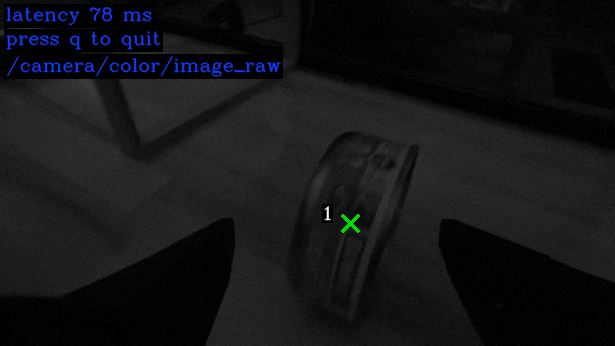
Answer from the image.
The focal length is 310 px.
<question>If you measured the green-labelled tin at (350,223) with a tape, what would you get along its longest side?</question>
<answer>7.6 centimetres.</answer>
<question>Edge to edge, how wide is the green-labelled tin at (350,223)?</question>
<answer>3.7 centimetres.</answer>
